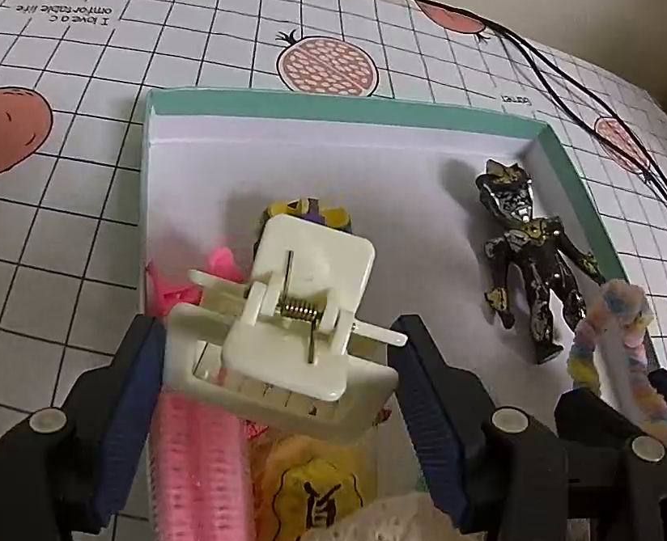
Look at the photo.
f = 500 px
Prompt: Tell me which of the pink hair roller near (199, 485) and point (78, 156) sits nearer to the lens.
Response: The pink hair roller near (199, 485)

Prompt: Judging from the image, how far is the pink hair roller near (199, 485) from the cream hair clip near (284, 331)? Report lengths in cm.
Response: Approximately 6.7 cm

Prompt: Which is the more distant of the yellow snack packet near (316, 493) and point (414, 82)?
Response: Point (414, 82)

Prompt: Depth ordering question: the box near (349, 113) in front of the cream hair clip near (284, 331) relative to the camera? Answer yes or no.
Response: No

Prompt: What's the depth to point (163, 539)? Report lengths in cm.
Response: Approximately 11.9 cm

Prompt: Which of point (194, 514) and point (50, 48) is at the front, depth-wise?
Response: Point (194, 514)

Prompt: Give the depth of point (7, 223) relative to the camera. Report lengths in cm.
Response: Approximately 17.9 cm

